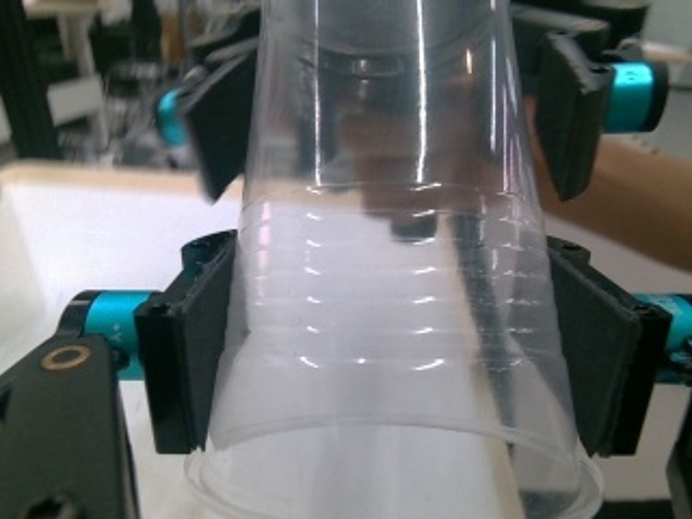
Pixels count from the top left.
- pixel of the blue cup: Not visible
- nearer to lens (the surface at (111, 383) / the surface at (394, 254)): The surface at (111, 383)
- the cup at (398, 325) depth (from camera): 3.2 inches
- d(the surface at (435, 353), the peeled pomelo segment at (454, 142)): Not visible
